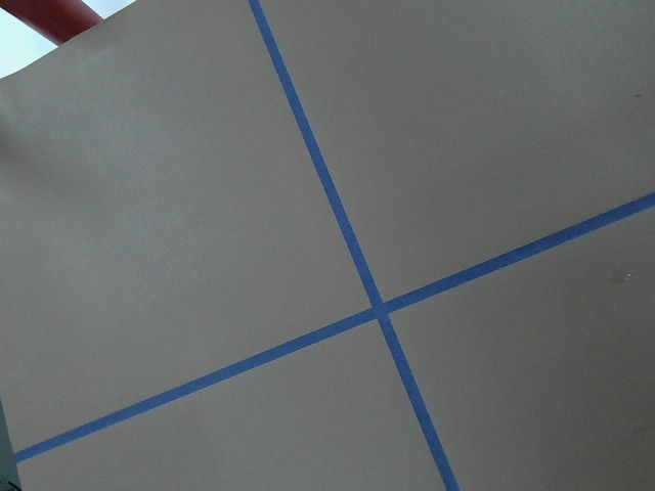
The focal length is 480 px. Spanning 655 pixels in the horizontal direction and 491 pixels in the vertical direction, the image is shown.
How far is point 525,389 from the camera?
1.225 feet

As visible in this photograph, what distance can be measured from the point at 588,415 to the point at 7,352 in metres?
0.546

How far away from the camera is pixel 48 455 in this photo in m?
0.465

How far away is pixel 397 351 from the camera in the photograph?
0.399 m

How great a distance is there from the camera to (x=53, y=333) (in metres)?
0.479

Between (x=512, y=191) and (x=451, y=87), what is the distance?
0.106 m

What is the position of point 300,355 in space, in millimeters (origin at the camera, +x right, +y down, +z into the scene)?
(-24, 94, 418)

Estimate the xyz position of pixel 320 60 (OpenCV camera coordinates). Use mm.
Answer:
(-7, -176, 446)

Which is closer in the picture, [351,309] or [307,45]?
[351,309]

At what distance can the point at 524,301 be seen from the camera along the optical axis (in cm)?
38.1

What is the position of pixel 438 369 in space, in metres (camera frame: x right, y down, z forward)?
(0.090, 0.100, 0.390)

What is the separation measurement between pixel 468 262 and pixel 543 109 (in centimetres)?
14.1

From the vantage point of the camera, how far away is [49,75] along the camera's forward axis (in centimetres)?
51.8

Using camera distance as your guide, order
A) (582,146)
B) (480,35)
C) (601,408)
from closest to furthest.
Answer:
(601,408), (582,146), (480,35)

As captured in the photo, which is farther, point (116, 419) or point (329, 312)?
point (116, 419)

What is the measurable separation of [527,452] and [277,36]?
426mm

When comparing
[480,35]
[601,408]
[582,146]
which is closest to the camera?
[601,408]

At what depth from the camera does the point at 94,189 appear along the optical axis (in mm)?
487

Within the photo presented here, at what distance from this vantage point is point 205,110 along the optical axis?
46.8 centimetres

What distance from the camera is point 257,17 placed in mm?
466

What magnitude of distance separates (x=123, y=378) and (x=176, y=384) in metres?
0.057

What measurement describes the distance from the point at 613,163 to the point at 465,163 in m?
0.114
